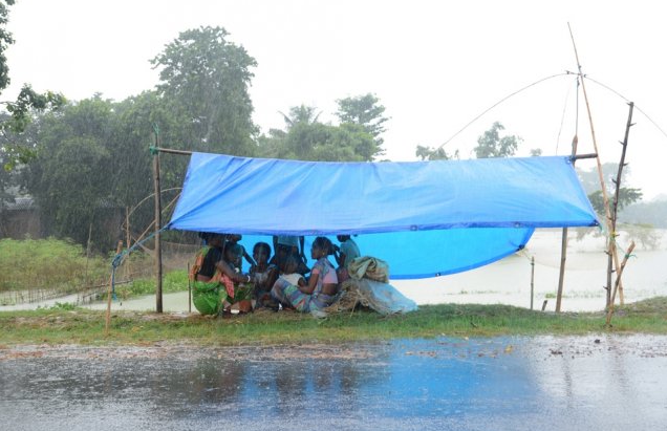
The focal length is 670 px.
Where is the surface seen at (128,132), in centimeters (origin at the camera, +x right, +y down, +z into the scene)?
(-778, -314, 2548)

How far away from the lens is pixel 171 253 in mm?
17812

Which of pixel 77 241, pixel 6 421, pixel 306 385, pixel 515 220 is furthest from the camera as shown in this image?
pixel 77 241

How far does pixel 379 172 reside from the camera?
30.2 feet

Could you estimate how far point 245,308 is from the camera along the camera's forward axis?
30.2 feet

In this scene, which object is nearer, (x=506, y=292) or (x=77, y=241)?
(x=506, y=292)

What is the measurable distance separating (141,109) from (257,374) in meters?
21.0

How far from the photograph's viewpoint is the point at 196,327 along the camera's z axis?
8.38m

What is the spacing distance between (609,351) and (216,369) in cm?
381

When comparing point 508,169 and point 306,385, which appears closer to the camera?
point 306,385

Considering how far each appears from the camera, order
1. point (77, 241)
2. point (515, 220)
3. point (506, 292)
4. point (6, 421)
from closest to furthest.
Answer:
point (6, 421)
point (515, 220)
point (506, 292)
point (77, 241)

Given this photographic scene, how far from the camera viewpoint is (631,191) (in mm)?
14578

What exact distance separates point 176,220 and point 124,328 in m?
1.58

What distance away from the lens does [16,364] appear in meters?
6.58

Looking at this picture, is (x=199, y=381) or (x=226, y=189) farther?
(x=226, y=189)

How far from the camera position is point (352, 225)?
829 cm

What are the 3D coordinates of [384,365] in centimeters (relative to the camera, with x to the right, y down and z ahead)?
(46, 137, 613)

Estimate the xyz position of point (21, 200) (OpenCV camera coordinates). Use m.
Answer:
(-13.20, -0.62, 28.42)

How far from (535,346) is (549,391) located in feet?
6.23

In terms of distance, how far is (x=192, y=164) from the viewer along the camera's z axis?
9.02 m

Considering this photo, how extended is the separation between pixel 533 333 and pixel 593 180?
177 feet

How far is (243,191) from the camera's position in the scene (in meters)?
8.80

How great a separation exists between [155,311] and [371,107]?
3005cm
